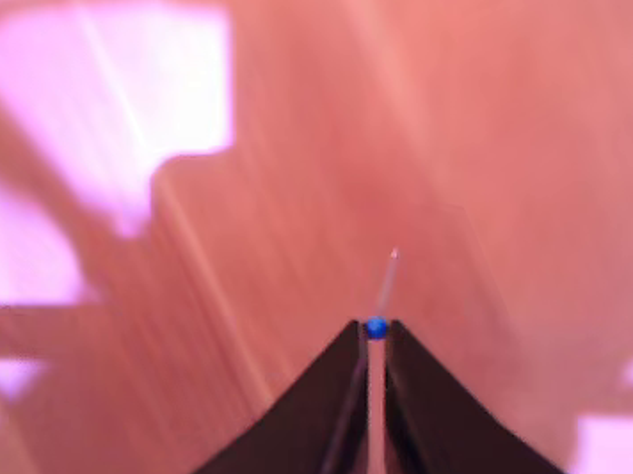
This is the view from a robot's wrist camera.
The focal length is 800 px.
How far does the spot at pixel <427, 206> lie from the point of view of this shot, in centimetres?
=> 14.8 centimetres
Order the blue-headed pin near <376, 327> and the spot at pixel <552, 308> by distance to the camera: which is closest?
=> The blue-headed pin near <376, 327>
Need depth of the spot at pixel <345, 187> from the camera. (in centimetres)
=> 14.8 centimetres
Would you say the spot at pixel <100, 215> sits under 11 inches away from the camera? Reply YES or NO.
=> YES
